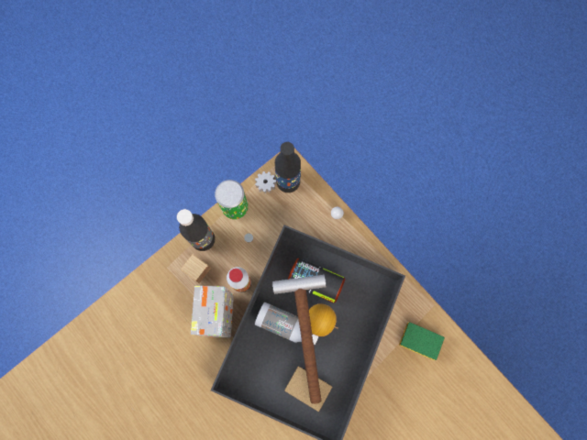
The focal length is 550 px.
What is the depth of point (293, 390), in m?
1.230
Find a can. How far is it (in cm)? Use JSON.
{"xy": [315, 269], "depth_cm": 125.9}
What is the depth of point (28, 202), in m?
2.327
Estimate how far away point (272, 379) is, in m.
1.262
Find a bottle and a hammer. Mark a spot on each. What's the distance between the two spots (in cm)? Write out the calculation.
Bottle: pixel (195, 230), depth ≈ 117.5 cm
Hammer: pixel (304, 325), depth ≈ 117.2 cm
Gap across the image ≈ 30.9 cm
Depth gap = 117.5 − 117.2 = 0.3 cm
Straight-line distance = √(gap across the image² + depth gap²) = √(30.9² + 0.3²) = 30.9 cm
